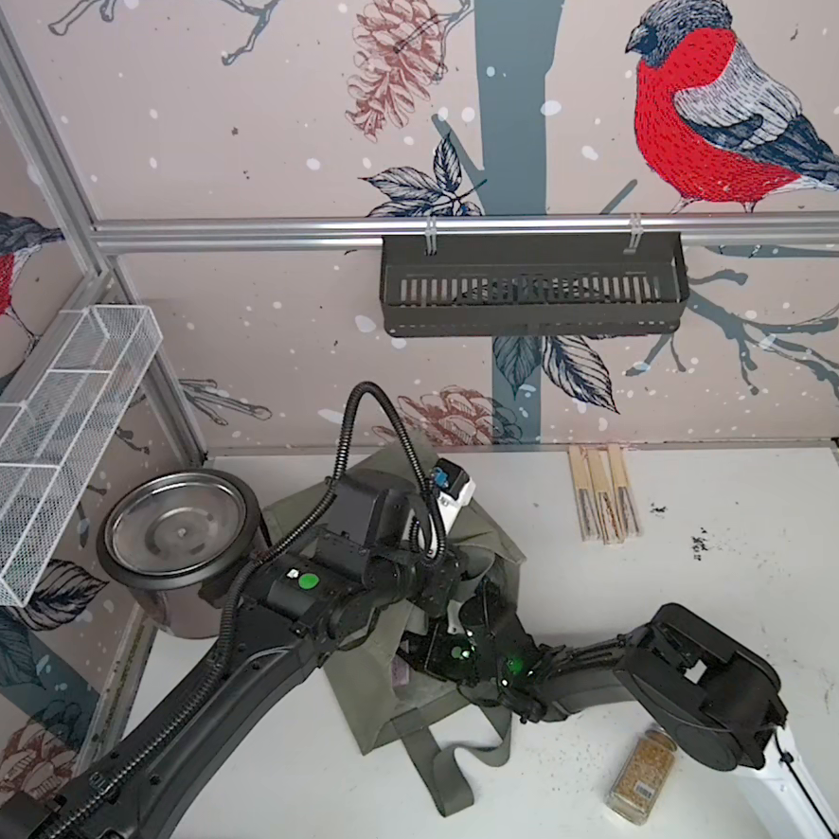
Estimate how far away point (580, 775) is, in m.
0.870
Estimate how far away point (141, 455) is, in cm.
113.1
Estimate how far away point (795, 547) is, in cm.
109.6
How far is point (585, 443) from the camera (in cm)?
125.0
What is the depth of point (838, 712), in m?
0.920
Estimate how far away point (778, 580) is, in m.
1.056
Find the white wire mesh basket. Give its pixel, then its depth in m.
(64, 416), 0.845 m
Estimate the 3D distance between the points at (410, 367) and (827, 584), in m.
0.743
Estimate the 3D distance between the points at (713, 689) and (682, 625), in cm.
6.2
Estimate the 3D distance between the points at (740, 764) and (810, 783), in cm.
9.6
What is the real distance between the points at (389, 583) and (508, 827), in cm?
40.1
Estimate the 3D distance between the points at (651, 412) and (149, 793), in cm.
101.2
